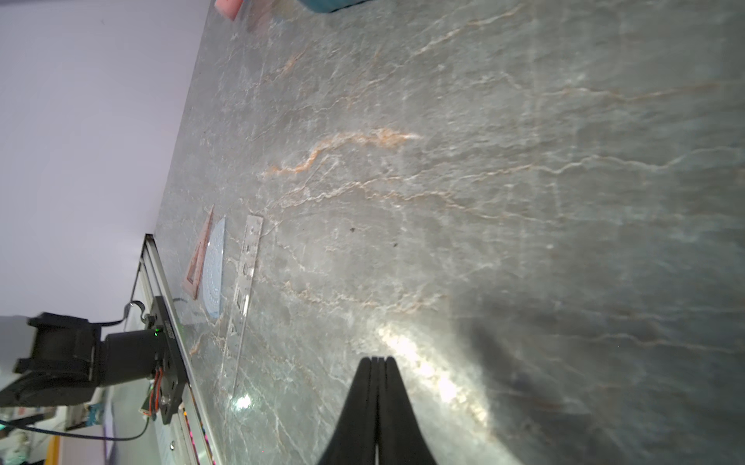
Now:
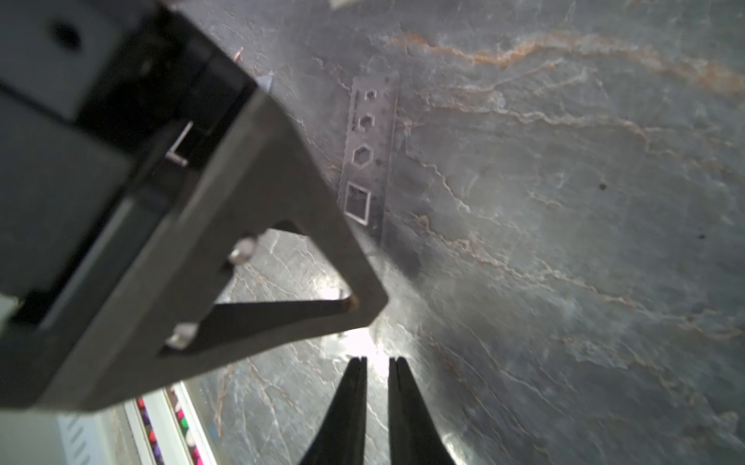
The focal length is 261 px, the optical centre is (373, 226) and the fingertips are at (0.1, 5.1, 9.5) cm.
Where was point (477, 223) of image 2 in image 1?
[308, 277]
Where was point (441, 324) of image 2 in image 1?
[302, 352]
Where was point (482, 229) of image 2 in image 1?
[310, 280]
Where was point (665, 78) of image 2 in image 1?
[367, 147]
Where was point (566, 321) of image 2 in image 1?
[350, 328]
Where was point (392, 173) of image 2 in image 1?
[274, 259]
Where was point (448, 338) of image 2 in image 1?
[305, 360]
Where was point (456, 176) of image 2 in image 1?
[297, 249]
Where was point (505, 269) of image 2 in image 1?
[322, 302]
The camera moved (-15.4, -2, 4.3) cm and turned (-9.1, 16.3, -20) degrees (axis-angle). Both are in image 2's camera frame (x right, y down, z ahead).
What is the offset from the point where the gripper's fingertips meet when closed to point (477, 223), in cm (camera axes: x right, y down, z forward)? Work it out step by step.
Match in image 1: (308, 277)
Lens distortion: small
Without the rotation = (308, 277) rotated by (9.1, -16.3, 20) degrees = (215, 197)
Disparity in x = 215 - 477 = -262 px
Pixels from centre = 215 - 373 = -158 px
Depth = (focal length * move right - pixels from centre * move ahead) / disparity = (261 * (-15.4) - (-158) * 4.3) / (-262) = (-4019.4 - (-679.4)) / (-262) = -3340 / (-262) = 12.7 cm
Right of the camera = (x - centre x) * depth / focal length = (477 - 373) * 12.7 / 261 = 5.1 cm
Down from the camera = (y - centre y) * depth / focal length = (223 - 226) * 12.7 / 261 = -0.1 cm
Offset = (right, down, depth) - fingertips = (5.1, -0.1, 12.7) - (0.1, 5.1, 9.5) = (5.0, -5.2, 3.2) cm
If I closed now, would that point be between the fingertips? no
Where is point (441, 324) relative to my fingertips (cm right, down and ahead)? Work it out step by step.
Match in image 1: (302, 352)
Lens distortion: small
Without the rotation = (302, 352) rotated by (9.1, -16.3, 20) degrees = (184, 272)
Disparity in x = 184 - 441 = -257 px
Pixels from centre = 184 - 373 = -189 px
Depth = (focal length * move right - pixels from centre * move ahead) / disparity = (261 * (-15.4) - (-189) * 4.3) / (-257) = (-4019.4 - (-812.7)) / (-257) = -3206.7 / (-257) = 12.5 cm
Right of the camera ~ 3.2 cm
Down from the camera ~ 4.4 cm
Offset = (right, down, depth) - fingertips = (3.2, 4.4, 12.5) - (0.1, 5.1, 9.5) = (3.1, -0.7, 3.0) cm
If I closed now, would that point be between the fingertips? no
